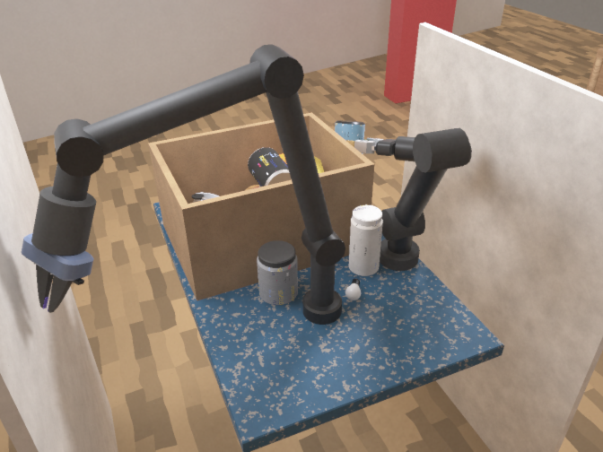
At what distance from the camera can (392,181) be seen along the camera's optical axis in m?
2.943

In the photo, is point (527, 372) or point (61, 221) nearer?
point (61, 221)

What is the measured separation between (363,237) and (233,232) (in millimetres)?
261

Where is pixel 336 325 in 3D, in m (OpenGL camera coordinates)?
(0.066, -0.191, -1.035)

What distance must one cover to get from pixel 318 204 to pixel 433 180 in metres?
0.231

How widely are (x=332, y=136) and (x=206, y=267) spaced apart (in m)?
0.416

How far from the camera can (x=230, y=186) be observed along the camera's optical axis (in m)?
1.330

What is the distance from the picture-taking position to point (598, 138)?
1010 mm

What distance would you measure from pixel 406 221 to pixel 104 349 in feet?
4.424

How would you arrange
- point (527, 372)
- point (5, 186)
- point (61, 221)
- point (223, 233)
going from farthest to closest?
point (527, 372), point (223, 233), point (5, 186), point (61, 221)

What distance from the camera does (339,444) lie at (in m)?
1.633

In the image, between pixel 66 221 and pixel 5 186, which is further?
pixel 5 186

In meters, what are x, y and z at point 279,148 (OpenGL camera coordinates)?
(-0.054, 0.191, -1.333)

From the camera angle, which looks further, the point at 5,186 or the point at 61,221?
the point at 5,186

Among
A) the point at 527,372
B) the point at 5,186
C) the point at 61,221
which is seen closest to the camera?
the point at 61,221

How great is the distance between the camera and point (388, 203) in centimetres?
276.1

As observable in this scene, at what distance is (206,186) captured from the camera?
1.304m

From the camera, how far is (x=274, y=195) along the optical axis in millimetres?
1043

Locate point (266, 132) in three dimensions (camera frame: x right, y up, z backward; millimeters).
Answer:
(-82, 224, -1295)

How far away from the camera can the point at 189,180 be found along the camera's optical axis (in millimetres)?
1276

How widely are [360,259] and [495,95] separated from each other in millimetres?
508

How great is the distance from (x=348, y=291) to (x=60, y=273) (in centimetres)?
53.9

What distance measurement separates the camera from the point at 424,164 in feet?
3.045
